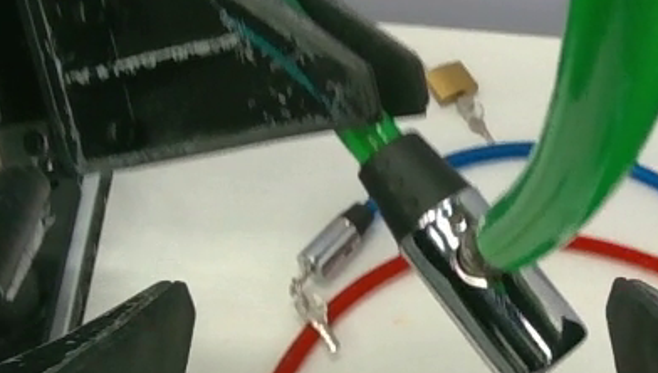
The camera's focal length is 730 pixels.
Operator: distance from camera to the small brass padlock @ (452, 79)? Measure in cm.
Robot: 59.5
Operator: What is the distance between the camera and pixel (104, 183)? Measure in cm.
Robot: 53.5
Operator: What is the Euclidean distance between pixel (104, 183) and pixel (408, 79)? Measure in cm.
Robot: 41.0
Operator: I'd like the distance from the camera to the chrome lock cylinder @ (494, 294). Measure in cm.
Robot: 13.9
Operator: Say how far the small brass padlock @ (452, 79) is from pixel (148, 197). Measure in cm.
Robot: 25.6
